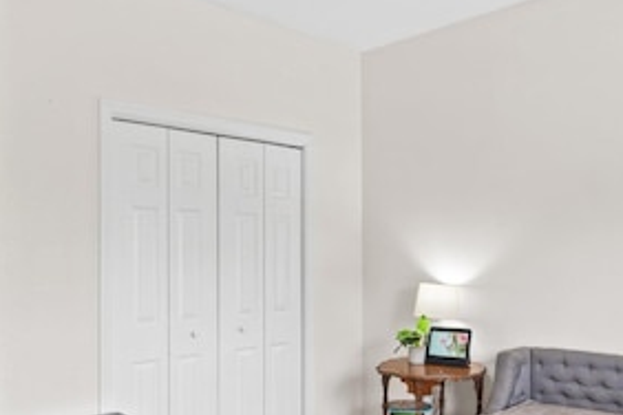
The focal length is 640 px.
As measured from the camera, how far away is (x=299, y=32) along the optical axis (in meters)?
4.07

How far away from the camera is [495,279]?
3536 millimetres

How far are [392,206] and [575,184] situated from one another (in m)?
1.27

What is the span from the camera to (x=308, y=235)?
4038mm

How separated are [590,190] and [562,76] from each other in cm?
64

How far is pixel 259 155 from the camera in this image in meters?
3.85

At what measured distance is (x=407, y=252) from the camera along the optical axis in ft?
13.3

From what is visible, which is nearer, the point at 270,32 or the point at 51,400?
the point at 51,400

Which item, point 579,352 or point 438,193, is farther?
point 438,193

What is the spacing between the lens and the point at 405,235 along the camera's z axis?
4058 mm

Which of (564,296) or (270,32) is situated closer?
(564,296)

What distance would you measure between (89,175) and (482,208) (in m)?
2.09

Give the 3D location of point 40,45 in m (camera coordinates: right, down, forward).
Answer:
(-1.19, -0.72, 3.08)

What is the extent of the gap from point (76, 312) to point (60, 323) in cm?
8

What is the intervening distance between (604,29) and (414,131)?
4.24ft

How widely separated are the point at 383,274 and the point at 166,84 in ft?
5.85

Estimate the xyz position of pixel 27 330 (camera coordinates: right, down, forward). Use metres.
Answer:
(-1.23, 0.55, 2.94)

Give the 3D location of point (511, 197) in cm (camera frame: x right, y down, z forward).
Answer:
(114, -5, 349)

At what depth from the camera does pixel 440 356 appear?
11.6 feet

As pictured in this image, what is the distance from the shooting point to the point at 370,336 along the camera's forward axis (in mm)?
4241

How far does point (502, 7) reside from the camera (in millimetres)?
3581
